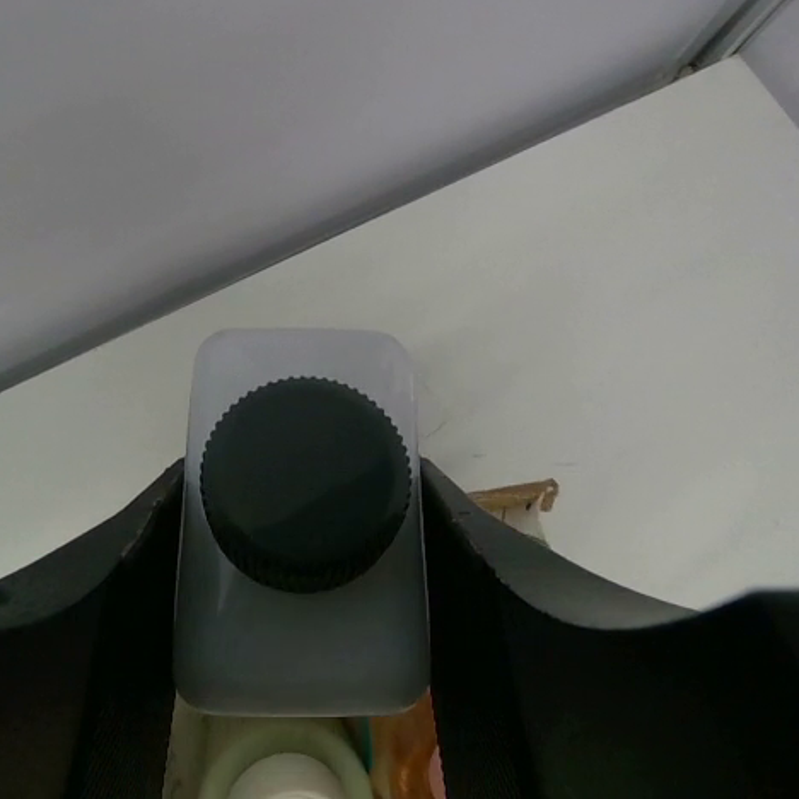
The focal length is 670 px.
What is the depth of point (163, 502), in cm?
11.4
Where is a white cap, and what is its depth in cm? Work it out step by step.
Location: (282, 774)
Endpoints: (239, 775), (335, 775)
Size in the image = 335 - 239 = 96 px
Physical size: about 3.4 cm
Depth = focal length * physical size / size in the image = 670 * 3.4 / 96 = 23.7 cm
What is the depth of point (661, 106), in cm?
52.4
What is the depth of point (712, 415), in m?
0.456
